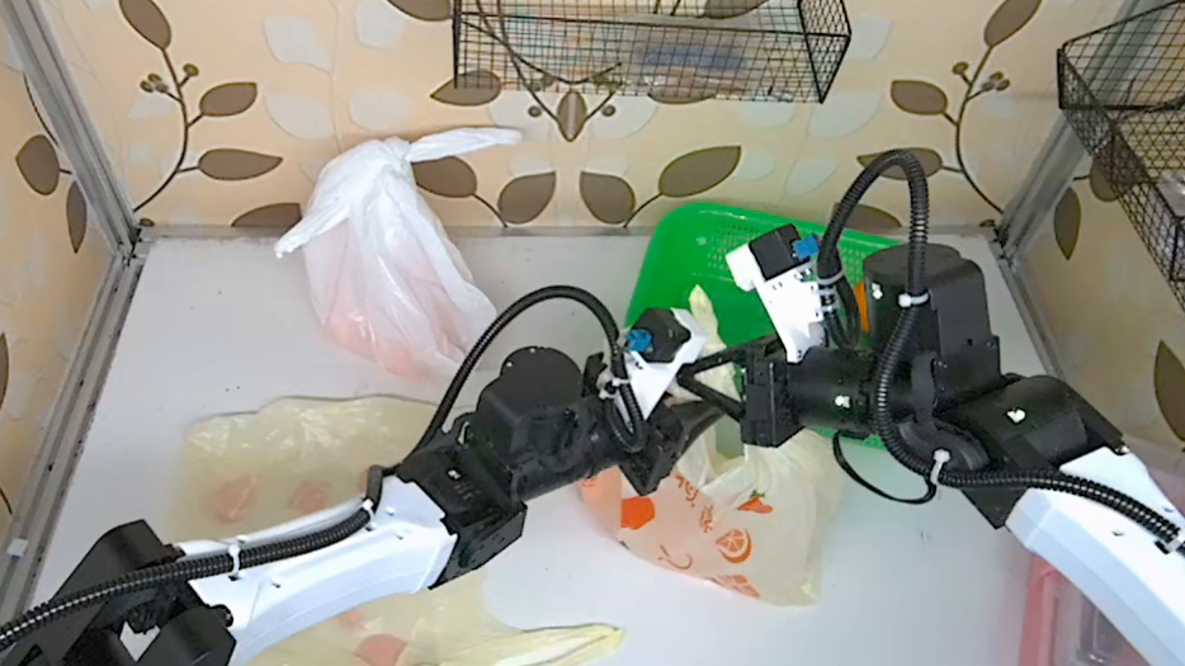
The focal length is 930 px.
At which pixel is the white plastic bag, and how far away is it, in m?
(396, 291), 1.002 m
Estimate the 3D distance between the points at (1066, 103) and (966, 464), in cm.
55.6
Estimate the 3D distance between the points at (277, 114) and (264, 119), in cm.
1.6
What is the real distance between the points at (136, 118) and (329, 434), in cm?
47.0
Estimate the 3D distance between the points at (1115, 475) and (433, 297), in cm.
67.4
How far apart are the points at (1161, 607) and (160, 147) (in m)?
1.091
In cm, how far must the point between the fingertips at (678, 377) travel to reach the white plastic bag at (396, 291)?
37.9
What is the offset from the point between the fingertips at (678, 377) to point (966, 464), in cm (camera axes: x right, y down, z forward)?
12.5, 3.8, -20.6
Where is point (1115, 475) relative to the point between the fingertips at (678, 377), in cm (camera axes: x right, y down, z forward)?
19.5, 4.0, -22.9
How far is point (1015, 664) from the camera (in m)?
0.876
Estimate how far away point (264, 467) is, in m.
0.989
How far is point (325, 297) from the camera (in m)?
1.069
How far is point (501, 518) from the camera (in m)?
0.630
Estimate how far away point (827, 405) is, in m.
0.630
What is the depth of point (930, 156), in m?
1.182
